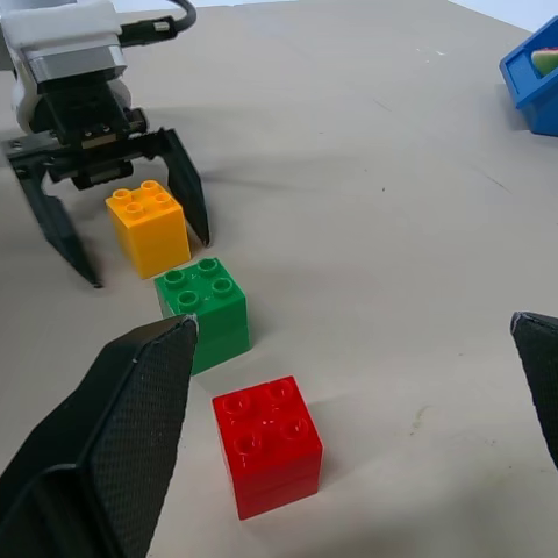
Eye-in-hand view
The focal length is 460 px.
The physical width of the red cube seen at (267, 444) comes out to 2.9cm.
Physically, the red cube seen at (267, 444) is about 4.3cm in length.
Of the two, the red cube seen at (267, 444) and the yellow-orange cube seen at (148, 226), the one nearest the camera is the red cube.
